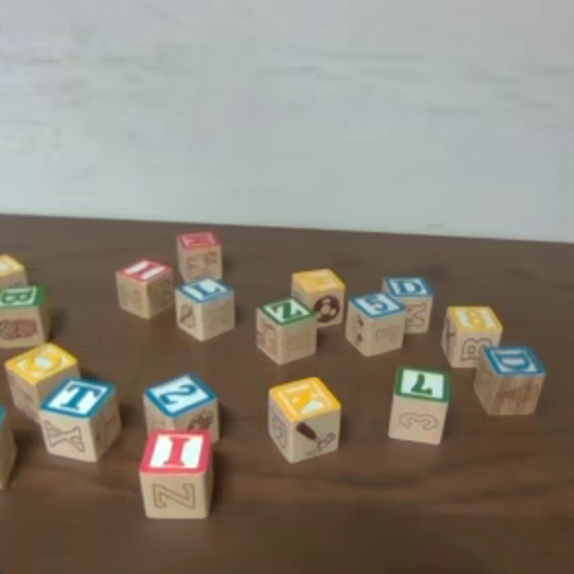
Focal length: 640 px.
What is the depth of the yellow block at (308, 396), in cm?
35.1
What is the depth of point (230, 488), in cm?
32.2
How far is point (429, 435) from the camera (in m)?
0.353
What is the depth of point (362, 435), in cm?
36.1
